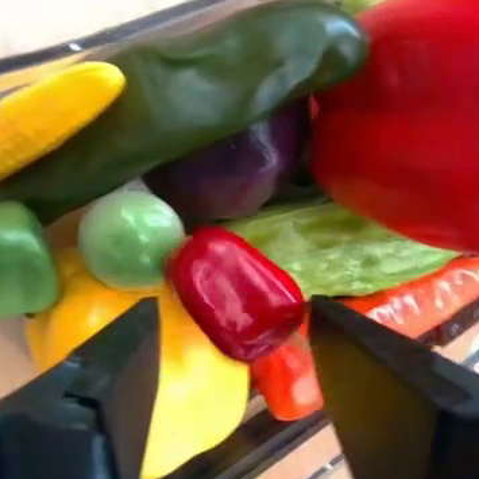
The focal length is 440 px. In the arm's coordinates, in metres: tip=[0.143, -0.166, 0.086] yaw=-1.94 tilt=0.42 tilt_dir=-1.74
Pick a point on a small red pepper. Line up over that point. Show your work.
Small red pepper: at (232, 292)
Spot straight below the gripper: (228, 315)
Error right in the picture: about 0.002 m
Error up in the picture: about 0.005 m
Picture right, in the arm's axes = (cos(yaw), sin(yaw)) = (cos(-1.94), sin(-1.94)) = (-0.361, -0.933)
Picture up, in the arm's axes = (-sin(yaw), cos(yaw)) = (0.933, -0.361)
Move = error right * picture right + error up * picture up = 0.002 * (-0.361, -0.933) + 0.005 * (0.933, -0.361) = (0.004, -0.004) m
Goal = tip + move = (0.143, -0.166) + (0.004, -0.004) = (0.147, -0.170) m
Distance to move = sqrt(0.004^2 + (-0.004)^2) = 0.006 m
Lined up before the move (within 0.02 m)? 0.006 < 0.02, so yes
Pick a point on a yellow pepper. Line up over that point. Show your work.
Yellow pepper: at (193, 378)
Spot straight below the gripper: (228, 315)
Error right in the picture: about 0.000 m
Error up in the picture: about -0.031 m
Picture right, in the arm's axes = (cos(yaw), sin(yaw)) = (cos(-1.94), sin(-1.94)) = (-0.361, -0.933)
Picture up, in the arm's axes = (-sin(yaw), cos(yaw)) = (0.933, -0.361)
Move = error right * picture right + error up * picture up = 0.000 * (-0.361, -0.933) + (-0.031) * (0.933, -0.361) = (-0.029, 0.011) m
Goal = tip + move = (0.143, -0.166) + (-0.029, 0.011) = (0.114, -0.155) m
Distance to move = sqrt((-0.029)^2 + 0.011^2) = 0.031 m
Lined up before the move (within 0.02 m)? 0.031 >= 0.02, so no
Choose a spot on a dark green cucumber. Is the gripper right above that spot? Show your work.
Dark green cucumber: at (181, 93)
Spot straight below the gripper: (228, 315)
Error right in the picture: about -0.009 m
Error up in the picture: about 0.053 m
Picture right, in the arm's axes = (cos(yaw), sin(yaw)) = (cos(-1.94), sin(-1.94)) = (-0.361, -0.933)
Picture up, in the arm's axes = (-sin(yaw), cos(yaw)) = (0.933, -0.361)
Move = error right * picture right + error up * picture up = -0.009 * (-0.361, -0.933) + 0.053 * (0.933, -0.361) = (0.053, -0.011) m
Goal = tip + move = (0.143, -0.166) + (0.053, -0.011) = (0.196, -0.177) m
Distance to move = sqrt(0.053^2 + (-0.011)^2) = 0.054 m
Lined up (within 0.02 m)? 0.054 >= 0.02, so no
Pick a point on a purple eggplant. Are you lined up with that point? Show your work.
Purple eggplant: at (232, 170)
Spot straight below the gripper: (228, 315)
Error right in the picture: about 0.017 m
Error up in the picture: about 0.032 m
Picture right, in the arm's axes = (cos(yaw), sin(yaw)) = (cos(-1.94), sin(-1.94)) = (-0.361, -0.933)
Picture up, in the arm's axes = (-sin(yaw), cos(yaw)) = (0.933, -0.361)
Move = error right * picture right + error up * picture up = 0.017 * (-0.361, -0.933) + 0.032 * (0.933, -0.361) = (0.024, -0.027) m
Goal = tip + move = (0.143, -0.166) + (0.024, -0.027) = (0.167, -0.193) m
Distance to move = sqrt(0.024^2 + (-0.027)^2) = 0.036 m
Lined up (within 0.02 m)? 0.036 >= 0.02, so no
